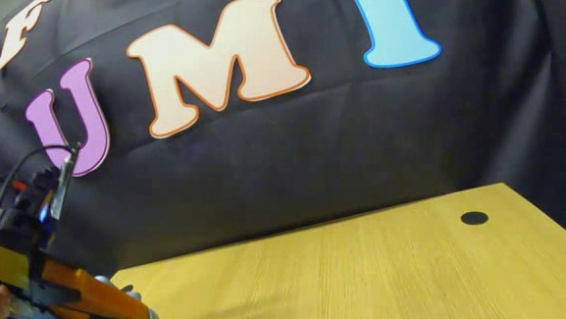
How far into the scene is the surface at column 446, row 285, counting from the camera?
37.8 centimetres
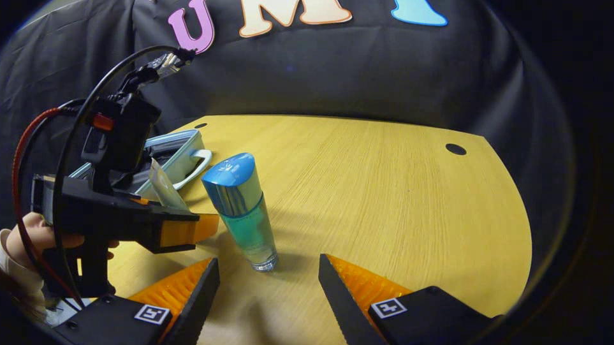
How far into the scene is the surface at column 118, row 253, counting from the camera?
20.7 centimetres
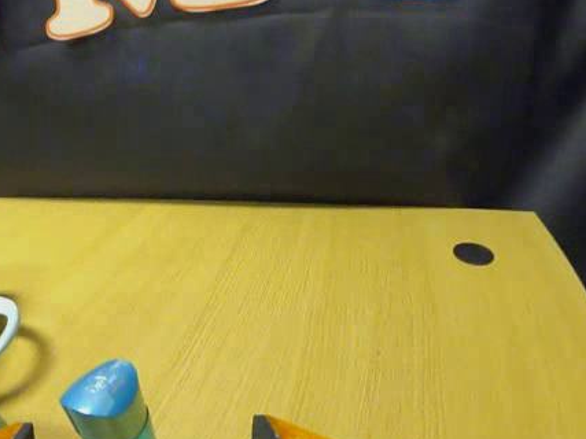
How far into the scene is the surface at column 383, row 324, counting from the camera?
43.8 centimetres
